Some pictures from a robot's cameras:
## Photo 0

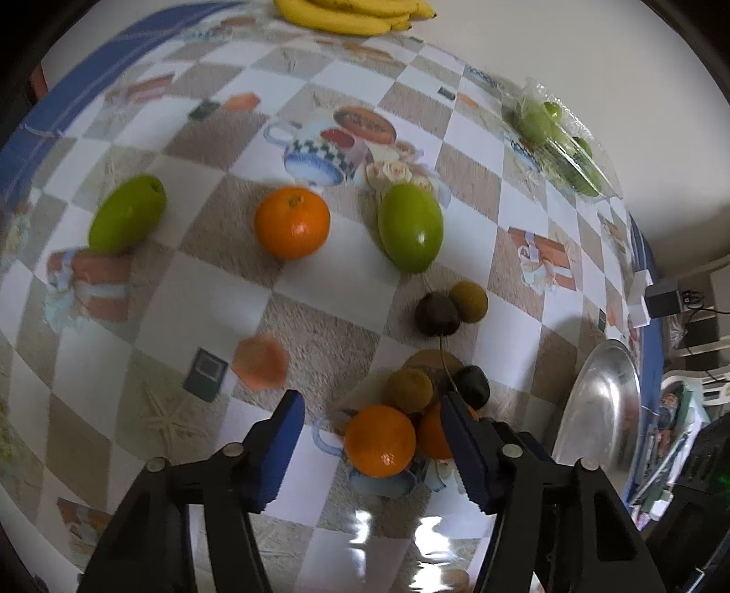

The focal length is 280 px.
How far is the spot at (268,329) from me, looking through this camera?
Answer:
14.1 cm.
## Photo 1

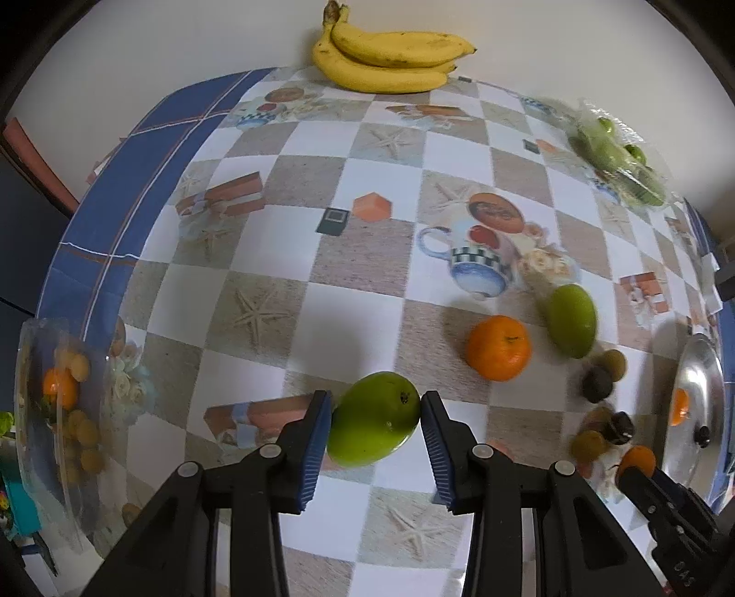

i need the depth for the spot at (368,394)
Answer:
11.1 cm.
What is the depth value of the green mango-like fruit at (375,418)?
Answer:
10.6 cm.
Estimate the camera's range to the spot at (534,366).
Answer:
17.3 cm.
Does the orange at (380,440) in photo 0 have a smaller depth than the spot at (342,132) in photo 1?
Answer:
Yes.
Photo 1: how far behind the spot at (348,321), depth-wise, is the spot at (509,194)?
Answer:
3.1 cm.
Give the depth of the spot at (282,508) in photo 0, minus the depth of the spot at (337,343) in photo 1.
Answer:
-5.1 cm.
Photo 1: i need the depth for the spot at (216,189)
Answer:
21.0 cm.
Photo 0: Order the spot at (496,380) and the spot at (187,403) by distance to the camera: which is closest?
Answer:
The spot at (187,403).
